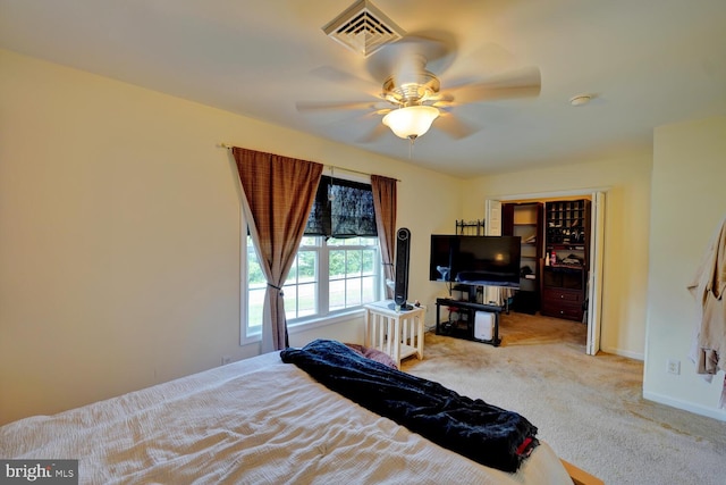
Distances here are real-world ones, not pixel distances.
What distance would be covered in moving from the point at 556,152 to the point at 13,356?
484 cm

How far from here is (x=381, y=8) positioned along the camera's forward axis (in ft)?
4.23

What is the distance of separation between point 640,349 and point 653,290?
1.42m

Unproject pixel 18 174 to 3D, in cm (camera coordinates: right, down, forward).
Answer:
(-197, -39, 175)

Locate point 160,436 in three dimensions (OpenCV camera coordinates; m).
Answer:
(-0.80, 0.77, 1.21)

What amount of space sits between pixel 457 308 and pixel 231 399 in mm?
3621

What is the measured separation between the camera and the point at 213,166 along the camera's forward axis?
246 cm

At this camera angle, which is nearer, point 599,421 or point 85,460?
point 85,460

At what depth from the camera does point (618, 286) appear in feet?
12.3

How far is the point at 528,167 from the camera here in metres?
4.22

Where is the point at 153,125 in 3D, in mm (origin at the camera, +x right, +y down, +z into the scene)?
(-1491, -832, 2176)

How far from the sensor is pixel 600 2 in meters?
1.24

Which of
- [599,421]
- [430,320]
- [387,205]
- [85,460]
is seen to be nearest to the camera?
[85,460]

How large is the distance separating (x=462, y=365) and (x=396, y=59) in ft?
9.93

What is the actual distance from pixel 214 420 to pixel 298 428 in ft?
1.22

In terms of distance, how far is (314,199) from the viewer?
121 inches

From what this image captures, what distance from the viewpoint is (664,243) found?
2.61 m

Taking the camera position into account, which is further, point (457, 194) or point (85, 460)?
point (457, 194)

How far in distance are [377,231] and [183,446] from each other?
2.86 meters

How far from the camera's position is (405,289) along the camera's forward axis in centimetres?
345

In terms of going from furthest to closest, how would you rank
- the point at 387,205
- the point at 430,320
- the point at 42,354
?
the point at 430,320, the point at 387,205, the point at 42,354

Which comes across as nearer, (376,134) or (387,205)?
(376,134)

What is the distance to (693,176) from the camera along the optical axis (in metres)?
2.48
